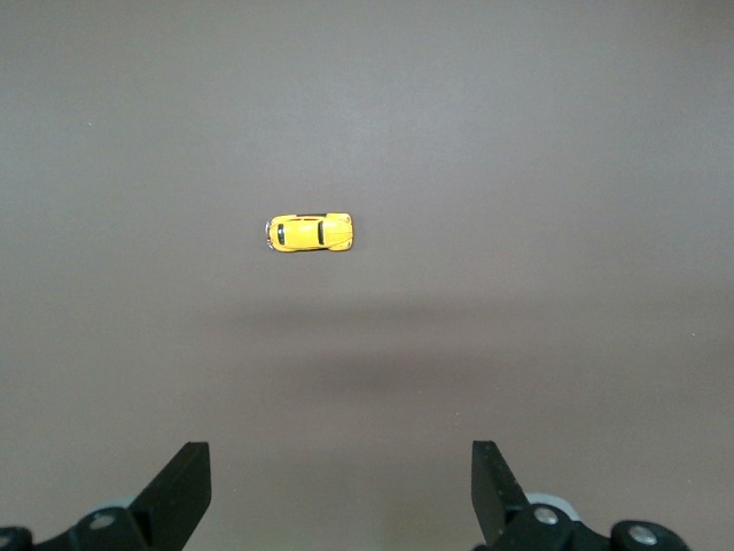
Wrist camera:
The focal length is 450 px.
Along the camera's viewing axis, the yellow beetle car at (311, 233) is 55.2 cm out.
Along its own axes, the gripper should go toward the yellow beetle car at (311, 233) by 6.4 cm to the left and 8.6 cm up.
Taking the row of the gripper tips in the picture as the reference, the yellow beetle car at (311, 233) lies above it.
